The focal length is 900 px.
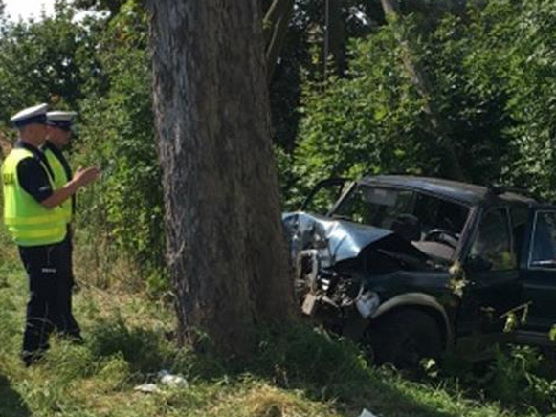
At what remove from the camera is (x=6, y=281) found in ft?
30.7

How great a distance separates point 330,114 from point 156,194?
2.29 m

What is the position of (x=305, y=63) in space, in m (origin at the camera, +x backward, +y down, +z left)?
(-22.85, -3.67, -0.70)

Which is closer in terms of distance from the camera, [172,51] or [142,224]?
[172,51]

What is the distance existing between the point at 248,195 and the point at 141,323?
6.93 feet

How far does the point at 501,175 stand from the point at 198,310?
4874mm

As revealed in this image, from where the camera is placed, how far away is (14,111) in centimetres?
1899

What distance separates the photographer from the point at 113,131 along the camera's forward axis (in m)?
9.48

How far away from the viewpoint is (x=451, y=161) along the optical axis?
9722 mm

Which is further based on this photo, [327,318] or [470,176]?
[470,176]

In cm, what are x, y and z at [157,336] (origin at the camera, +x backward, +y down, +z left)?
(-614, 87, 83)

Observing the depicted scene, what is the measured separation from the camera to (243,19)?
5708 millimetres

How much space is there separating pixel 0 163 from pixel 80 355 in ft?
38.8

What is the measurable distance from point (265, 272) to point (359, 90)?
4.52 m

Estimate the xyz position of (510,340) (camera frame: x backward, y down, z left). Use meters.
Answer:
(-7.14, 1.02, -1.80)

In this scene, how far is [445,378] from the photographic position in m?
6.75

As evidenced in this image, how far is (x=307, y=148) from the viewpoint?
10214 millimetres

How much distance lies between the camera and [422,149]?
32.1 ft

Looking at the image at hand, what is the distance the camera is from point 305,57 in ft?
76.0

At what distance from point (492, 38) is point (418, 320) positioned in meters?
4.23

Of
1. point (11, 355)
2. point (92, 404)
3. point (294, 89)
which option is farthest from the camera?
point (294, 89)

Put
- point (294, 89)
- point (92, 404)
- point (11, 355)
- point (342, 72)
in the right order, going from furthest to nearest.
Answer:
point (294, 89), point (342, 72), point (11, 355), point (92, 404)

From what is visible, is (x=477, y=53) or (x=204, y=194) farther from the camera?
(x=477, y=53)
